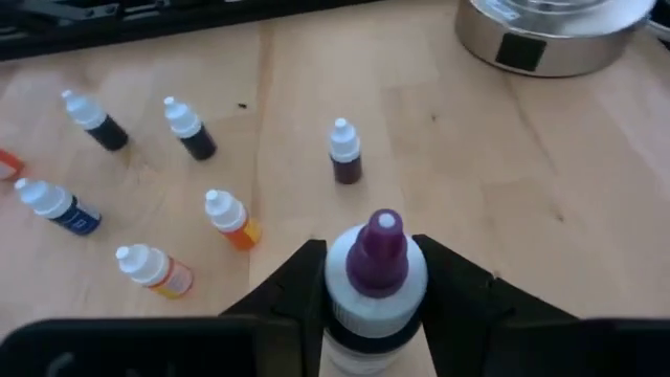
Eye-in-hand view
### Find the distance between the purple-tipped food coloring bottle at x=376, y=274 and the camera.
8.0 centimetres

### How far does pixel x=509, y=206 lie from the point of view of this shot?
19.6 centimetres

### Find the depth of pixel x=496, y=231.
18.9 centimetres

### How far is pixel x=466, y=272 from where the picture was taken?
7.6 centimetres

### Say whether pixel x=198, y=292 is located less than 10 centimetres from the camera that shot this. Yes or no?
No

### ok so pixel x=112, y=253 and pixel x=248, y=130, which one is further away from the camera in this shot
Pixel x=248, y=130

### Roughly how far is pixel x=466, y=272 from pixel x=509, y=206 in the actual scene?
14.0 centimetres

